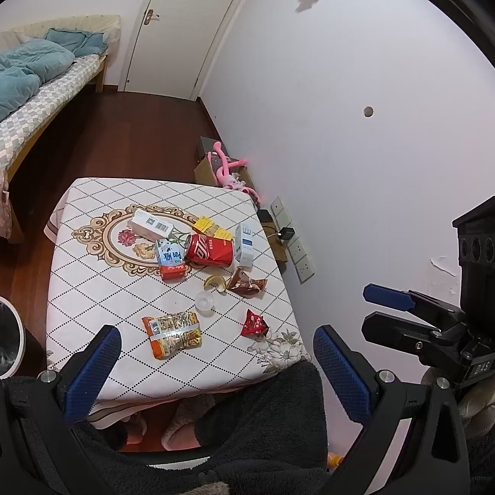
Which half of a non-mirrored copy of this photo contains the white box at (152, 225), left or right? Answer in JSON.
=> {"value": "left"}
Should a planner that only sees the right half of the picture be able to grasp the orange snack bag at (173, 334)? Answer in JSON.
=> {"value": "no"}
